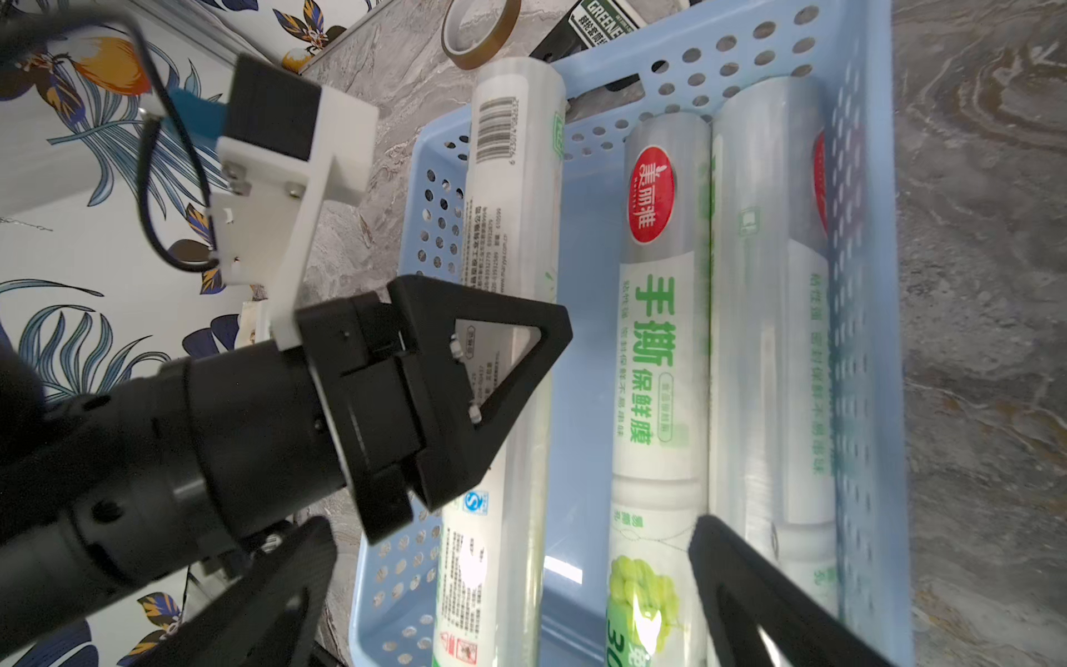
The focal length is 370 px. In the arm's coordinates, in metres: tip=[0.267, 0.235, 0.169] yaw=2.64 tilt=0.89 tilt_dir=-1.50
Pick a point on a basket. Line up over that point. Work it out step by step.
Basket: pixel (824, 40)
Spot straight below the gripper: (645, 488)
Offset right in the picture ≈ 0.097 m
Offset up in the picture ≈ 0.185 m
Picture right, in the arm's axes = (cos(yaw), sin(yaw)) = (cos(2.64), sin(2.64)) = (-0.877, 0.481)
Picture up, in the arm's axes = (-sin(yaw), cos(yaw)) = (-0.481, -0.877)
Move = offset right × picture right + offset up × picture up = 0.097 × (-0.877, 0.481) + 0.185 × (-0.481, -0.877) = (-0.174, -0.116) m
Goal = tip + move = (0.267, 0.235) + (-0.174, -0.116) = (0.093, 0.119) m
Distance to move = √((-0.174)² + (-0.116)²) = 0.209 m
Lined up before the move (within 0.02 m)? 0.209 ≥ 0.02, so no
